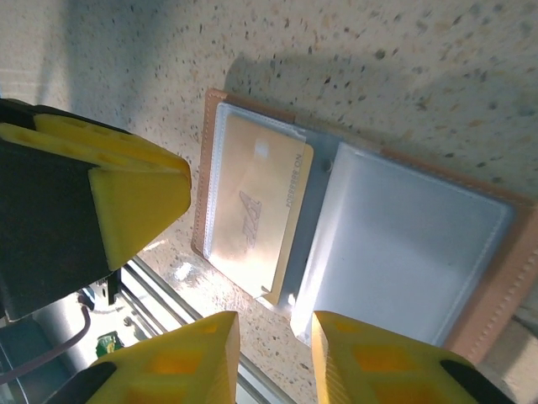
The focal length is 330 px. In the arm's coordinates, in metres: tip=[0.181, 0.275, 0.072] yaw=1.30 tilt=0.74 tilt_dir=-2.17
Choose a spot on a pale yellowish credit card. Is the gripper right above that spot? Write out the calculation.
Pale yellowish credit card: pixel (266, 163)
Where the gripper would land: (359, 267)
Offset right in the picture ≈ -0.047 m
Offset up in the picture ≈ 0.038 m
Picture right, in the arm's axes = (cos(yaw), sin(yaw)) = (cos(1.30), sin(1.30)) = (0.267, 0.964)
Picture up, in the arm's axes = (-sin(yaw), cos(yaw)) = (-0.964, 0.267)
Move = offset right × picture right + offset up × picture up = -0.047 × (0.267, 0.964) + 0.038 × (-0.964, 0.267) = (-0.049, -0.035) m
Goal = tip + move = (0.181, 0.275) + (-0.049, -0.035) = (0.132, 0.240) m
Length of the move = √((-0.049)² + (-0.035)²) = 0.060 m
Lined up (within 0.02 m)? 0.060 ≥ 0.02, so no
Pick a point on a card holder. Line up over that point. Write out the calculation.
Card holder: pixel (440, 271)
Where the gripper would land: (359, 267)
Offset right in the picture ≈ 0.028 m
Offset up in the picture ≈ 0.006 m
Picture right, in the arm's axes = (cos(yaw), sin(yaw)) = (cos(1.30), sin(1.30)) = (0.267, 0.964)
Picture up, in the arm's axes = (-sin(yaw), cos(yaw)) = (-0.964, 0.267)
Move = offset right × picture right + offset up × picture up = 0.028 × (0.267, 0.964) + 0.006 × (-0.964, 0.267) = (0.002, 0.029) m
Goal = tip + move = (0.181, 0.275) + (0.002, 0.029) = (0.183, 0.304) m
Length of the move = √(0.002² + 0.029²) = 0.029 m
Lined up already (within 0.02 m)? 0.029 ≥ 0.02, so no
